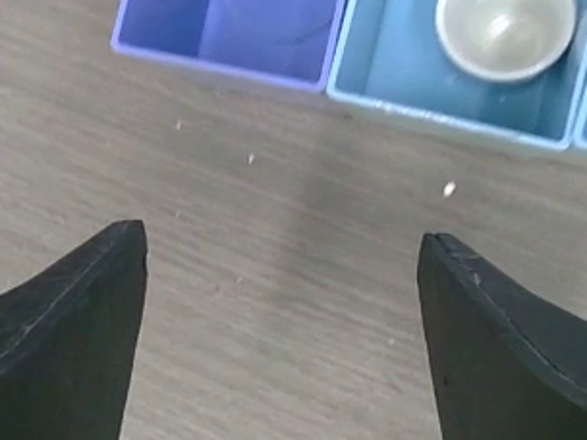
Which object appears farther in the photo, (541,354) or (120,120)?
(120,120)

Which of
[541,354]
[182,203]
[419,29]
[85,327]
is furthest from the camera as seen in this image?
[182,203]

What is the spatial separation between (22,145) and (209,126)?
8.6 centimetres

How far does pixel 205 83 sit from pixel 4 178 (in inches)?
3.94

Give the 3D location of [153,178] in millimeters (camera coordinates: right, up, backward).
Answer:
(-59, 18, -318)

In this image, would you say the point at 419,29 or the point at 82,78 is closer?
the point at 419,29

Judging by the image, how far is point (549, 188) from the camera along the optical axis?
288 mm

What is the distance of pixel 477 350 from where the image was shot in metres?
0.109

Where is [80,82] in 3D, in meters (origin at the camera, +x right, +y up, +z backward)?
(-0.093, 0.060, -0.324)

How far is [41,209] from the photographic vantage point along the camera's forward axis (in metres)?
0.328

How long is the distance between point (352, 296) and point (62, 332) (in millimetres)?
209

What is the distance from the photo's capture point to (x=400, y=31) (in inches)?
11.63

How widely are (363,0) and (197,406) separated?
0.579 ft

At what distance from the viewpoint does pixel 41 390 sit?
0.311ft

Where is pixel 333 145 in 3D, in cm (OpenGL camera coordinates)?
(1.6, 3.0, -30.3)

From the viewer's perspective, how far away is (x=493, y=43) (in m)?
0.257

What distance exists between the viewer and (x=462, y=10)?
25.7 cm

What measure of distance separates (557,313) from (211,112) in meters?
0.229

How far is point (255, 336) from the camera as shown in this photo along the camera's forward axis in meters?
0.311

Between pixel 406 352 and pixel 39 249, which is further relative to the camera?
pixel 39 249

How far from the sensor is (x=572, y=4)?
24.2 centimetres

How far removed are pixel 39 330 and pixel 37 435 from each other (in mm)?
12

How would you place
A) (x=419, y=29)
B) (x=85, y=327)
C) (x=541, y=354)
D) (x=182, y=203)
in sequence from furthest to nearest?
(x=182, y=203) > (x=419, y=29) > (x=85, y=327) > (x=541, y=354)
